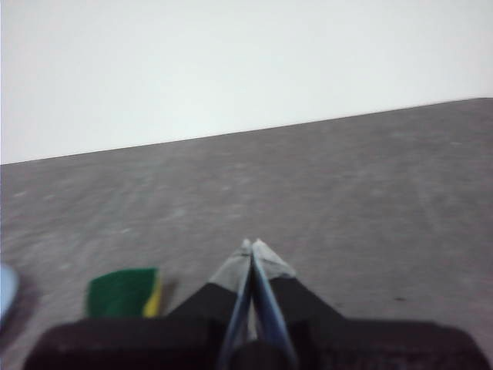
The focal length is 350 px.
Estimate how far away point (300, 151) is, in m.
0.635
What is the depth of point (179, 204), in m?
0.521
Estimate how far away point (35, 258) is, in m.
0.451
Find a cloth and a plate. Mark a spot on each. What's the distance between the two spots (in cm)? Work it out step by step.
Cloth: pixel (125, 291), depth ≈ 31.5 cm
Plate: pixel (6, 289), depth ≈ 37.2 cm
Offset in the image plane ≈ 14.9 cm
Depth offset = 37.2 − 31.5 = 5.7 cm
Distance = √(offset in the image plane² + depth offset²) = √(14.9² + 5.7²) = 16.0 cm
